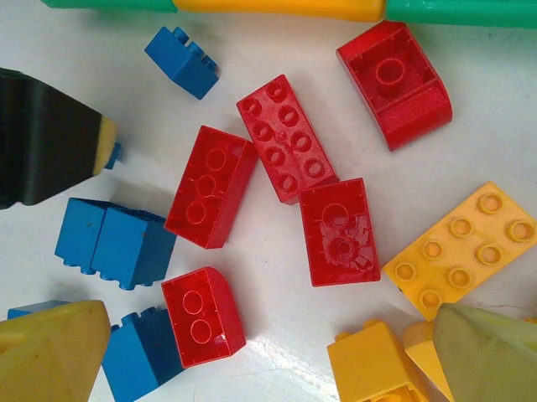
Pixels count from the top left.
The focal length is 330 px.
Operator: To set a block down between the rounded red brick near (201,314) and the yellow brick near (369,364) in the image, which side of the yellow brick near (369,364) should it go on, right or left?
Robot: Left
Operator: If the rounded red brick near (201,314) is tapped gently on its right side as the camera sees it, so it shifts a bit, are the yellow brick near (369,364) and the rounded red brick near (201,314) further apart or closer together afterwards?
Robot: Further apart
